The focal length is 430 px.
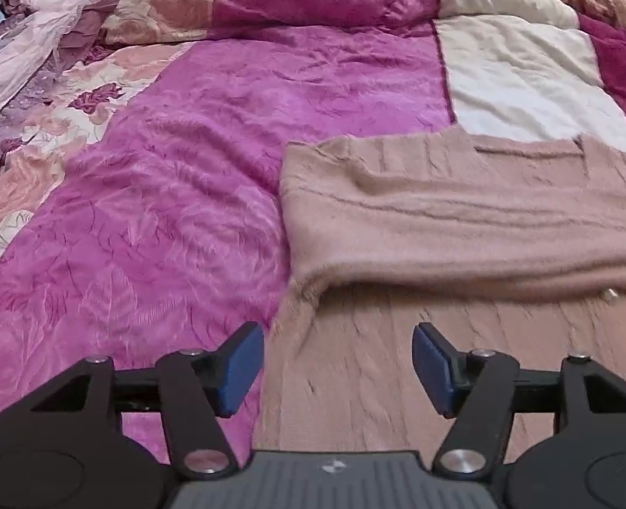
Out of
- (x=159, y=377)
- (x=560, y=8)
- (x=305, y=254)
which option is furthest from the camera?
(x=560, y=8)

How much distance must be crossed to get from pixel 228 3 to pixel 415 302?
1.994 ft

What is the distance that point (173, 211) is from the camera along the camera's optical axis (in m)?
0.347

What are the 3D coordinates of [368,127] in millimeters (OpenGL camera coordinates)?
(58, 133, -441)

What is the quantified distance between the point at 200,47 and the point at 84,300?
0.521m

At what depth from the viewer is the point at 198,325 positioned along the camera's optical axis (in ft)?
0.860

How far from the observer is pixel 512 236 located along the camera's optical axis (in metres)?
0.288

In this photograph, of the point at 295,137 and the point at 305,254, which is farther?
the point at 295,137

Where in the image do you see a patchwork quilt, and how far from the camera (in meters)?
(197, 168), 0.388 meters

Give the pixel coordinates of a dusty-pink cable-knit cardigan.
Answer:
(499, 226)

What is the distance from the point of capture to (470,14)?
63.8cm

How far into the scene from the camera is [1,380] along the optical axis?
0.755 ft

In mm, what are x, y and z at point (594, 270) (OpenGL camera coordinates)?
(195, -14, -258)

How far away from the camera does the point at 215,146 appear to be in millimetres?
411

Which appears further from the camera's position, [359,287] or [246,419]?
[359,287]

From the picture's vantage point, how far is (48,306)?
0.906 ft

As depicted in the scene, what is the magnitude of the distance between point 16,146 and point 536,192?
0.564 metres

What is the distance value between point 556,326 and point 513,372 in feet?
0.639

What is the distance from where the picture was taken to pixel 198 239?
32.0 cm
